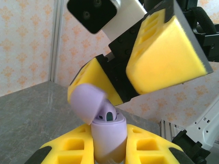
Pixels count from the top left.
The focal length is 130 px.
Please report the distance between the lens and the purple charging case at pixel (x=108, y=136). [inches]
About 2.6 inches.
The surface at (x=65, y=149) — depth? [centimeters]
About 6.5 centimeters.
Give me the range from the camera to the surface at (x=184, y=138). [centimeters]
About 38.4 centimeters.
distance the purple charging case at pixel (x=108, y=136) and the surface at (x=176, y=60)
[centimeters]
About 4.9 centimeters.
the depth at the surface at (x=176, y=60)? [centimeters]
About 6.3 centimeters.
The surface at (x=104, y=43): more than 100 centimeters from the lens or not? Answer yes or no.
No.
